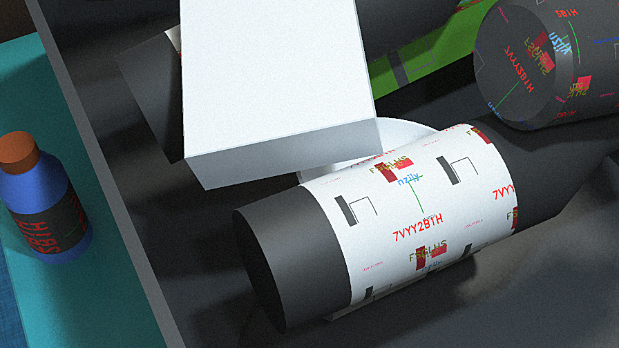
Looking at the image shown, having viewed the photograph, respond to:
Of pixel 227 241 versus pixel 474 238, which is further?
pixel 227 241

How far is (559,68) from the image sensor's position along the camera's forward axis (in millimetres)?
418

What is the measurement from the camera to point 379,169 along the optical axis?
0.456 meters

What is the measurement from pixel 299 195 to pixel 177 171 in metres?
0.272

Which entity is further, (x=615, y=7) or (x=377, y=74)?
(x=377, y=74)

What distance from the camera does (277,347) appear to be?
0.585m

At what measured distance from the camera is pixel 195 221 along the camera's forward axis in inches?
26.02

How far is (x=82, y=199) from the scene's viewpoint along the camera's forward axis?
686 millimetres

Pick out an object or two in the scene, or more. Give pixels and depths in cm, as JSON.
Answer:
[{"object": "bottle", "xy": [42, 200], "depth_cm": 58.5}]

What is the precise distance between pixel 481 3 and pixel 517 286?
228mm

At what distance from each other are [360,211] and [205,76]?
5.18 inches

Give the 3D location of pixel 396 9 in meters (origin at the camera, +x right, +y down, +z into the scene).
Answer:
(0.062, -0.117, 0.570)

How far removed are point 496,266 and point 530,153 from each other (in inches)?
6.82

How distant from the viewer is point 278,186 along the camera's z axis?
678 millimetres

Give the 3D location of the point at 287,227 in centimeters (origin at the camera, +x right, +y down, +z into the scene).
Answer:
(-1.2, 2.9, 42.9)

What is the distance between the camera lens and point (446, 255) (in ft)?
1.514

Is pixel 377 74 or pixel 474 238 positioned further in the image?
pixel 377 74

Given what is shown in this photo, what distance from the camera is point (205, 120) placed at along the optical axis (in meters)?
0.470
